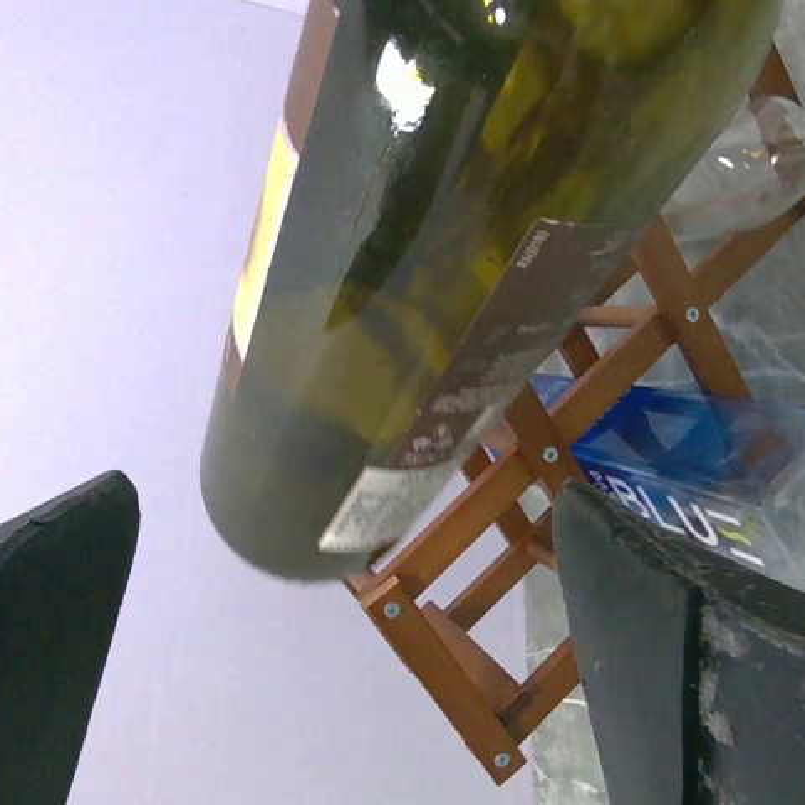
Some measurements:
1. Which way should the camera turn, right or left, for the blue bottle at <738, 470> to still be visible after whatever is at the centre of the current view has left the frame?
right
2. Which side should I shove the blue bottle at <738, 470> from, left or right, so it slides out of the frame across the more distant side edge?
right
